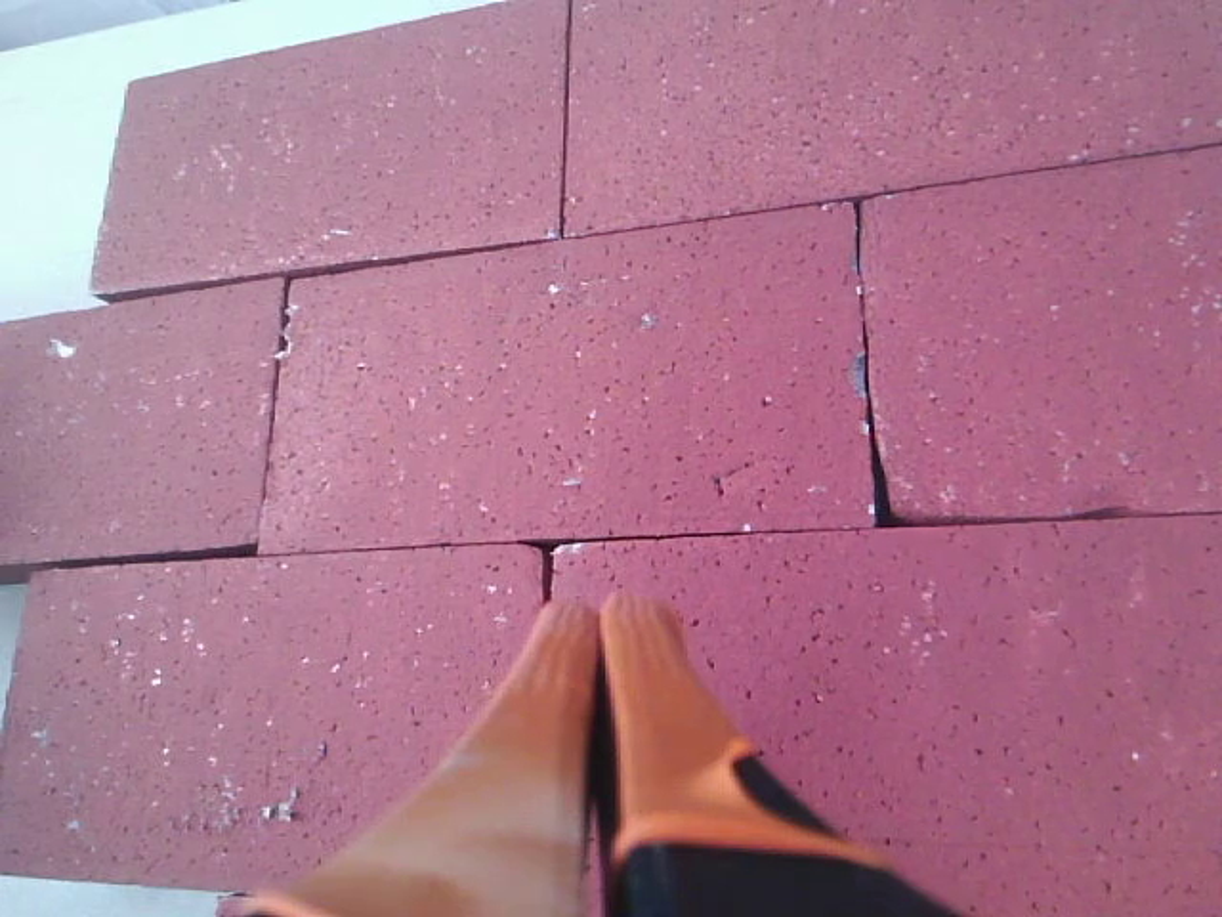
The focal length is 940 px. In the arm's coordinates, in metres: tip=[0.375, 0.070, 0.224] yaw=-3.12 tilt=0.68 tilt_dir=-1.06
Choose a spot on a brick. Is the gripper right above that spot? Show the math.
Brick: at (1045, 306)
Going straight down, the gripper lands at: (814, 656)
Gap right in the image ≈ 0.076 m
Gap up in the image ≈ 0.111 m
Image right, in the arm's axes = (cos(yaw), sin(yaw)) = (cos(-3.12), sin(-3.12)) = (-1.000, -0.022)
Image up, in the arm's axes = (-sin(yaw), cos(yaw)) = (0.022, -1.000)
Move = gap right × image right + gap up × image up = 0.076 × (-1.000, -0.022) + 0.111 × (0.022, -1.000) = (-0.074, -0.113) m
Goal = tip + move = (0.375, 0.070) + (-0.074, -0.113) = (0.301, -0.043) m
Distance to move = √((-0.074)² + (-0.113)²) = 0.135 m
Lined up (within 0.02 m)? 0.135 ≥ 0.02, so no
